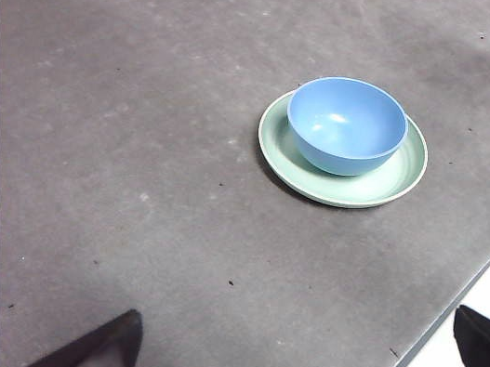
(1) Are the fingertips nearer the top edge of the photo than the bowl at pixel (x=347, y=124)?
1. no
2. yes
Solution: 1
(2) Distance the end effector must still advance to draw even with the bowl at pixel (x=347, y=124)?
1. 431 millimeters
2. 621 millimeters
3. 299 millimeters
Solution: 1
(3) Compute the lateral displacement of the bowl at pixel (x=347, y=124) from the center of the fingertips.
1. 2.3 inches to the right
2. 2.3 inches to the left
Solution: 1
